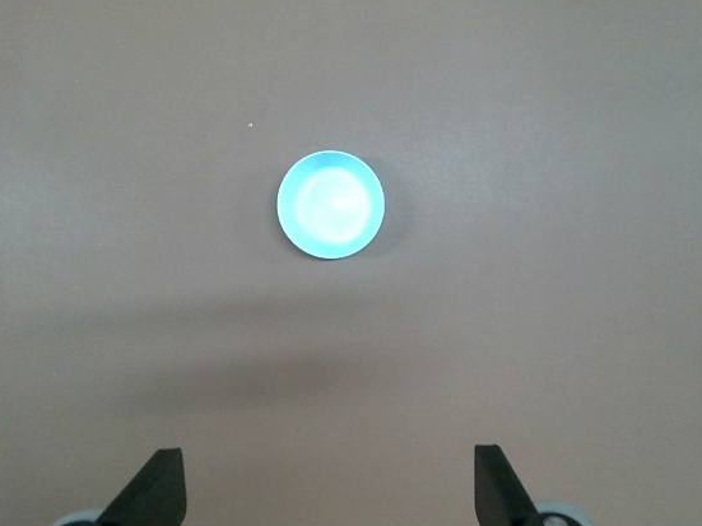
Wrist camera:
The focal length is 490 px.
Question: Where along the depth axis is the blue bowl near <330, 204>, counting from the camera in cm? Digits only.
Answer: 58.7

Question: Quick one: depth of the point at <687, 51> in cm? Digits only.
Answer: 56.6

Question: What distance separates the point at <407, 242> from the camera in cm? Digits only.
Answer: 59.5

Question: If I'm looking through this camera, how far away is the point at <57, 468> in cm? Digits only.
Answer: 63.0

Question: How far away does the point at <28, 504> sit from the point where this was shot in cm? Digits only.
Answer: 63.5

Question: Give an estimate of the distance between the blue bowl near <330, 204> and the point at <381, 204>. I need it in cm. Digits only.
Answer: 6.4

